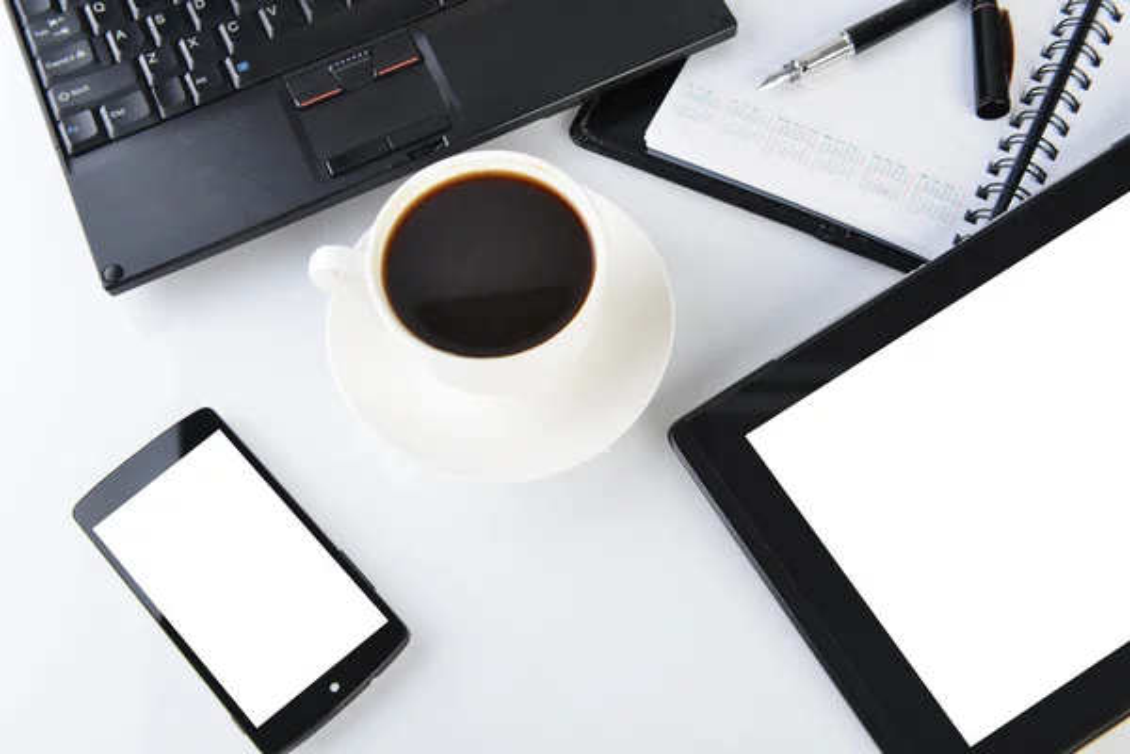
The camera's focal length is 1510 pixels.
Please determine how far apart the phone blank white screen at pixel <238, 579> and the black notebook cover at pixel <631, 149> are.
a. 5.4 inches b. 17.9 inches c. 9.8 inches d. 3.0 inches
c. 9.8 inches
Work out how far the black coffee at pixel <488, 266> is from the camera's viewpoint.
a. 22.7 inches b. 43.8 inches
a. 22.7 inches
Say whether the black notebook cover at pixel <631, 149> is located less than 20 inches from the camera that shot this.
a. No b. Yes
a. No
Report the depth value at the white saucer at pixel <532, 415>.
a. 24.0 inches b. 13.4 inches
a. 24.0 inches
